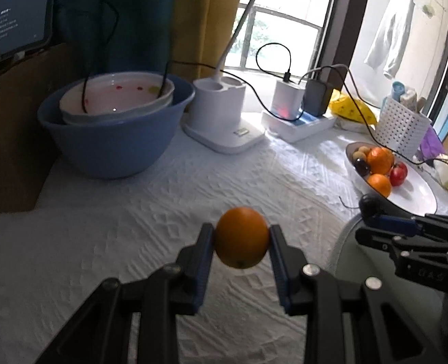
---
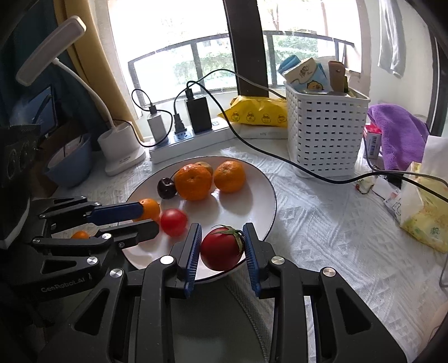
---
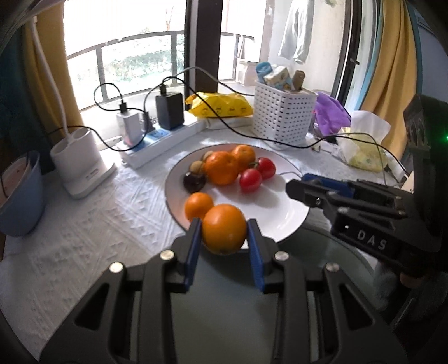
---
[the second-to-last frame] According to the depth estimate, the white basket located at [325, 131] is 16.6 centimetres from the camera.
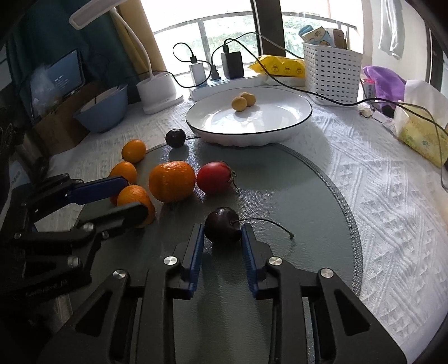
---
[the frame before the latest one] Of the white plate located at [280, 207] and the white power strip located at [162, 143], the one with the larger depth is the white power strip.
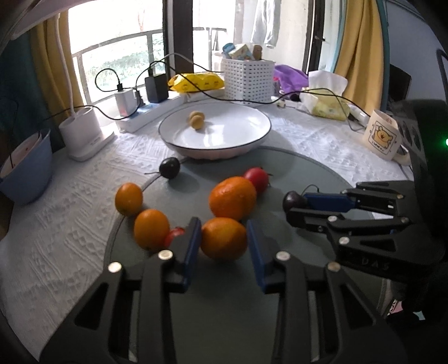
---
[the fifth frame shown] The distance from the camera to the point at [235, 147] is 19.7 centimetres.
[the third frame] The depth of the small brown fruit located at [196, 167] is 22.5 centimetres.
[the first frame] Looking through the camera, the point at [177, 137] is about 27.4 centimetres away.
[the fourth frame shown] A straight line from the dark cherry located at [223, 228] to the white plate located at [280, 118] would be 18.7 centimetres long.
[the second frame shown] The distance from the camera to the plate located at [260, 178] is 19.2 centimetres.
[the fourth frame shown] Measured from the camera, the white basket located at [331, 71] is 20.0 centimetres away.
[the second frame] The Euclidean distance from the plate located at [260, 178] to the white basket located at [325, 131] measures 9.6 centimetres.
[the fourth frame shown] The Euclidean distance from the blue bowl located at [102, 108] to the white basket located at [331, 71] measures 46.0 centimetres.
